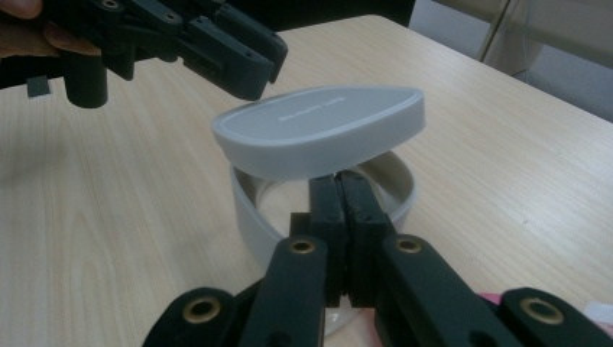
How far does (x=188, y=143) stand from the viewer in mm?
309

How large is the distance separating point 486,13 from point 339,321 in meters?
1.813

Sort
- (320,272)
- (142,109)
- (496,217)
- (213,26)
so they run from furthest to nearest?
(142,109) → (496,217) → (213,26) → (320,272)

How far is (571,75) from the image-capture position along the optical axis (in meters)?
1.893

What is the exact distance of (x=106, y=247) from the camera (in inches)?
8.89

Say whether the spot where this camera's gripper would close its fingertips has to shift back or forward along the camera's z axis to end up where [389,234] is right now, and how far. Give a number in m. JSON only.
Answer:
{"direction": "back", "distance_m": 0.036}

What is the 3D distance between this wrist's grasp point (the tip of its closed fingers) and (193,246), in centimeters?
15.5

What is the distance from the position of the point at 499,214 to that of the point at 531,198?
0.042m

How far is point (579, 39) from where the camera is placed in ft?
4.237

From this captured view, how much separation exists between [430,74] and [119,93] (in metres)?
0.398

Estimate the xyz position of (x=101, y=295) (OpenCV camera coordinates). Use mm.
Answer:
(-132, 79, 202)

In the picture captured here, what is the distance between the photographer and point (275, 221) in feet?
0.814

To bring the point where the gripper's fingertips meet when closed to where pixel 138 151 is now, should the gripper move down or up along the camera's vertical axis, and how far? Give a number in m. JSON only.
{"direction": "up", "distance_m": 0.028}

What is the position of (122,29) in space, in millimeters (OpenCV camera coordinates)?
(-75, -59, 128)

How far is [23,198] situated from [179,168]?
0.122 meters

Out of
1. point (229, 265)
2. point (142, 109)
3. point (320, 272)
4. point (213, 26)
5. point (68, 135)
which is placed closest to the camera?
point (320, 272)

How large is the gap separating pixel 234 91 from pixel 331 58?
329 mm

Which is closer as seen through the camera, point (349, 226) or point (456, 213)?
point (349, 226)

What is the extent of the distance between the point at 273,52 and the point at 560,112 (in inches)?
15.35

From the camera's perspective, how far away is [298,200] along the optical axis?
26.4 cm

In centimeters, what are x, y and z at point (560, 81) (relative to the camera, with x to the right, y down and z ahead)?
(149.5, -54.2, 183.5)

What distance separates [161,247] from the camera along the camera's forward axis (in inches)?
8.95

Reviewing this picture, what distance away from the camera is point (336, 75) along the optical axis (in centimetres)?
41.5

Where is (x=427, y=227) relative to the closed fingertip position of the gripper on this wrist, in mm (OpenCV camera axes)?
(87, 36, 137)

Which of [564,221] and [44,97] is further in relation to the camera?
[44,97]

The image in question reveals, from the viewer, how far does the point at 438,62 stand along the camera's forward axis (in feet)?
1.507

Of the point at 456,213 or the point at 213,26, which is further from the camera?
the point at 456,213
